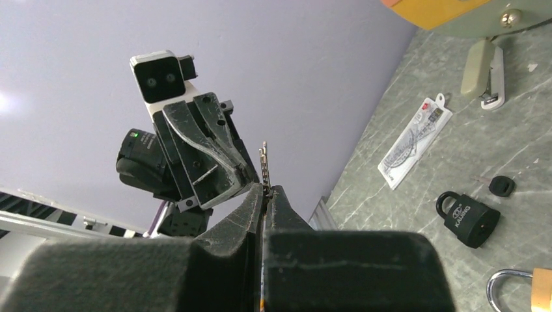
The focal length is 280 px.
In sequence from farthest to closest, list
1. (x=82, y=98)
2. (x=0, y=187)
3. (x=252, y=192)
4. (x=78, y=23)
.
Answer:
(x=0, y=187)
(x=82, y=98)
(x=78, y=23)
(x=252, y=192)

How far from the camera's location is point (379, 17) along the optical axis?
25.81 inches

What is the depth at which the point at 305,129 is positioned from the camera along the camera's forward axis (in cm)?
73.8

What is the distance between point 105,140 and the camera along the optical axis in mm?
708

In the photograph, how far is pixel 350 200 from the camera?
686mm

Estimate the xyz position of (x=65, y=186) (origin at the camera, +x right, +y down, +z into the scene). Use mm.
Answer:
(-573, 84, 743)

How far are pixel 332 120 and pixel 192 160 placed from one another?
0.54 metres

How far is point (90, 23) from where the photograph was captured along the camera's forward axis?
61.0cm

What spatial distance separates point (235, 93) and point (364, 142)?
342mm

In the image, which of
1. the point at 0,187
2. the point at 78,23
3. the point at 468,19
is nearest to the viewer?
the point at 468,19

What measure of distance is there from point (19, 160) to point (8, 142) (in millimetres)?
50

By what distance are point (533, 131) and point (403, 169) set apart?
0.22m

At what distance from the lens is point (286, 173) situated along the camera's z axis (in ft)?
2.56

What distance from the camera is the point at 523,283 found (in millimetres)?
308

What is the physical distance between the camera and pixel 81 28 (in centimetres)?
61.3

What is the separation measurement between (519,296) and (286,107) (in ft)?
1.80

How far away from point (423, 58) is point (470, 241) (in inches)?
16.00

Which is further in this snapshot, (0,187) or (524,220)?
(0,187)

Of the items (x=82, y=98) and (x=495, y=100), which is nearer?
(x=495, y=100)

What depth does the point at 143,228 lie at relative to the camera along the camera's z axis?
0.81 m

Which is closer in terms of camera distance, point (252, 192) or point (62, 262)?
point (62, 262)

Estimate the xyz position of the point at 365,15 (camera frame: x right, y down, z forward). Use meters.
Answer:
(0.196, -0.322, 0.652)

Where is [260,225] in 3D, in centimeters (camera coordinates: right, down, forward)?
(-0.7, 2.3, 9.2)
